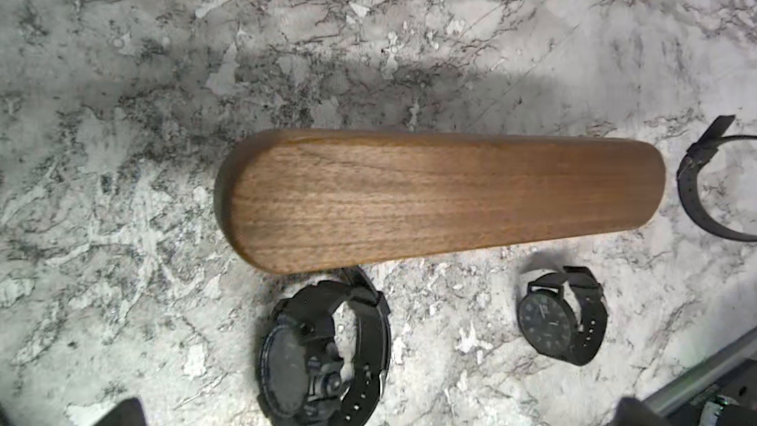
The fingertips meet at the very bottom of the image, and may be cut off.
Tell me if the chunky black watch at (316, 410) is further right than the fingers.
Nope.
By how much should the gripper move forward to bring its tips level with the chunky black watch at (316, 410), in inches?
About 3 inches.
